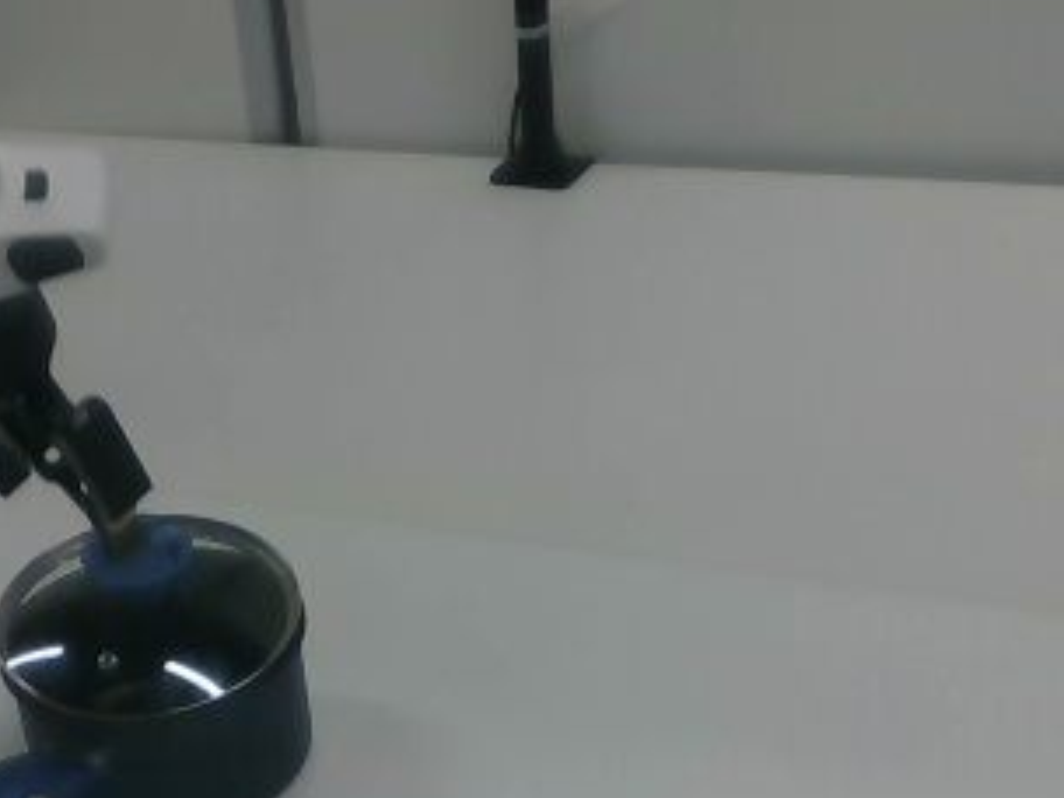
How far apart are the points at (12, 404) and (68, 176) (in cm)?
11.7
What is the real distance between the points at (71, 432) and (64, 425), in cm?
0.5
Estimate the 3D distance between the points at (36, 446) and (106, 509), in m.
0.048
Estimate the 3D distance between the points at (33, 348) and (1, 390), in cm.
2.4
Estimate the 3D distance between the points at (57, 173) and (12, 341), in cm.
8.0
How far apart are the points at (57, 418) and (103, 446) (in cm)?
2.5
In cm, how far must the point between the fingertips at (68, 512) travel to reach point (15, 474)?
4.3
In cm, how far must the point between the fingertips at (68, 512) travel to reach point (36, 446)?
7.8
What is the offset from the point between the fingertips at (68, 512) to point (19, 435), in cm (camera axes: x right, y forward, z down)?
-1.7, -7.9, -3.3
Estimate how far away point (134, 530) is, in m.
1.056
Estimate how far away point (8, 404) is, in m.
1.012
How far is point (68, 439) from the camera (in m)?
0.985
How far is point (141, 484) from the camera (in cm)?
102.1
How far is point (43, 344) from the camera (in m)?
0.997
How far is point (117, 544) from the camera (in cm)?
105.9
